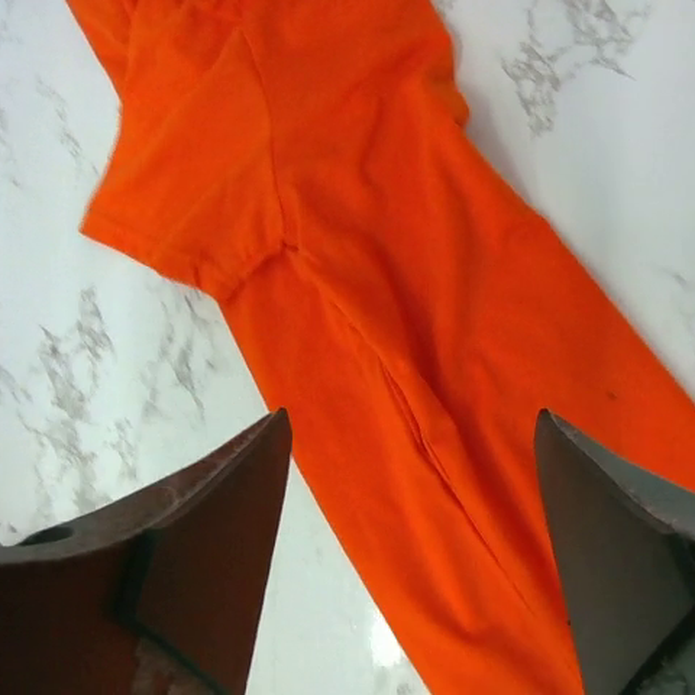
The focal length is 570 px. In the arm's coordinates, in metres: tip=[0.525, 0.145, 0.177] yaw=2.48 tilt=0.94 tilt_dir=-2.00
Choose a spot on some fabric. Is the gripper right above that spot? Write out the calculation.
Fabric: pixel (296, 174)
Where the gripper would land: (504, 399)
Offset right in the image ≈ -0.114 m
Offset up in the image ≈ 0.127 m
Image right, in the arm's axes = (cos(yaw), sin(yaw)) = (cos(2.48), sin(2.48)) = (-0.789, 0.614)
Image up, in the arm's axes = (-sin(yaw), cos(yaw)) = (-0.614, -0.789)
Move = offset right × image right + offset up × image up = -0.114 × (-0.789, 0.614) + 0.127 × (-0.614, -0.789) = (0.012, -0.170) m
Goal = tip + move = (0.525, 0.145) + (0.012, -0.170) = (0.537, -0.025) m
Length of the move = √(0.012² + (-0.170)²) = 0.170 m
Lined up (within 0.02 m)? 0.170 ≥ 0.02, so no
